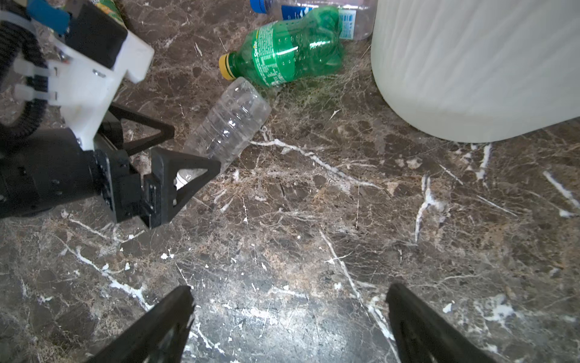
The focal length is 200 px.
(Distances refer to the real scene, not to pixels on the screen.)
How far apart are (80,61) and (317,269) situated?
273 millimetres

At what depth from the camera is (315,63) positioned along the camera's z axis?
0.226 meters

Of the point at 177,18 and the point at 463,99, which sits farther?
the point at 177,18

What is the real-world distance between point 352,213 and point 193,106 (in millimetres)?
272

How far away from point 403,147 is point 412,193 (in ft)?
0.169

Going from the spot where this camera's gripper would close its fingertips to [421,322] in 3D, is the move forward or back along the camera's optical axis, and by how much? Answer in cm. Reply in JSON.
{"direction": "back", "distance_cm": 2.4}

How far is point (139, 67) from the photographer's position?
6.36 inches

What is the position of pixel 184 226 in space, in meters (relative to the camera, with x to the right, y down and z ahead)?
(-0.148, 0.061, 0.285)

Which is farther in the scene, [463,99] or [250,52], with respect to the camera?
[250,52]

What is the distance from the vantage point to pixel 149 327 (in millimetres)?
70

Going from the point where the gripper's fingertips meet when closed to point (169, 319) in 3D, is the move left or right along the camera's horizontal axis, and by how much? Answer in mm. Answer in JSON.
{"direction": "left", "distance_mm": 47}

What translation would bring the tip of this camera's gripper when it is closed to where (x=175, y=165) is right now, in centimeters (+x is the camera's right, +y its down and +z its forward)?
(-9.7, -6.2, 7.8)

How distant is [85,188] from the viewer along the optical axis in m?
0.164

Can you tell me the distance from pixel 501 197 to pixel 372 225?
0.135 metres

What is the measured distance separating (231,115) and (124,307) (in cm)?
29.5

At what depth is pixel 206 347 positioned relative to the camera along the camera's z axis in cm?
25.8

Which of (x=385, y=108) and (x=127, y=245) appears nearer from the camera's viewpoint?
(x=385, y=108)

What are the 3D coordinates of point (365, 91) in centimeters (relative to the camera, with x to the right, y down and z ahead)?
(9.7, -10.5, 25.9)

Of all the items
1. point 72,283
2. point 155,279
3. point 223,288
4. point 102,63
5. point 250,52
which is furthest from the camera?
point 72,283

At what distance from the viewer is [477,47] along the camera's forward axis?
0.121 metres

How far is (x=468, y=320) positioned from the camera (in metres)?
0.208

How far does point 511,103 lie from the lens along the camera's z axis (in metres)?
0.144

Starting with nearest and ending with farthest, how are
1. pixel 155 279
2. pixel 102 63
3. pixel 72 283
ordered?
pixel 102 63, pixel 155 279, pixel 72 283

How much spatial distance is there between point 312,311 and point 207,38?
394mm

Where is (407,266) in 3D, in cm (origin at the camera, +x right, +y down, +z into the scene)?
(13.1, 9.0, 22.5)

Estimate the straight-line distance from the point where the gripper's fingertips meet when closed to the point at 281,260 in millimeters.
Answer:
165

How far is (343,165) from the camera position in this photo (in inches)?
9.94
